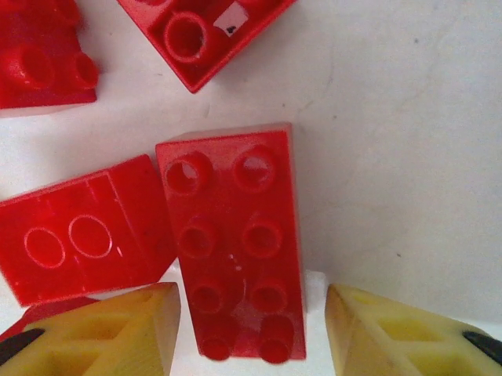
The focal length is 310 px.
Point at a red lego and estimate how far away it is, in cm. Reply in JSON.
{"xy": [229, 187], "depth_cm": 7.3}
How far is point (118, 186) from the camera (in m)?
0.074
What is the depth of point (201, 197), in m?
0.075
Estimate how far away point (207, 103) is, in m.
0.085
